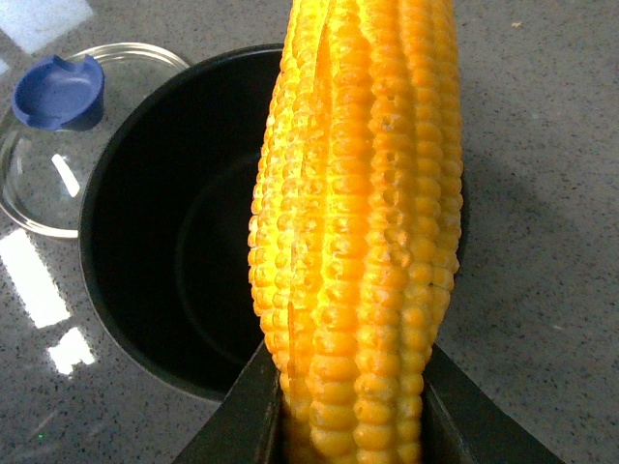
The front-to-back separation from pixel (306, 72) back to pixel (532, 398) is 12 cm.
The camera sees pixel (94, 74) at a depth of 24 cm.
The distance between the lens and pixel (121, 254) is 19 cm.
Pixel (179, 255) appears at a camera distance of 25 cm.
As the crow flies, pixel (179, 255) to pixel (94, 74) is 13 cm.
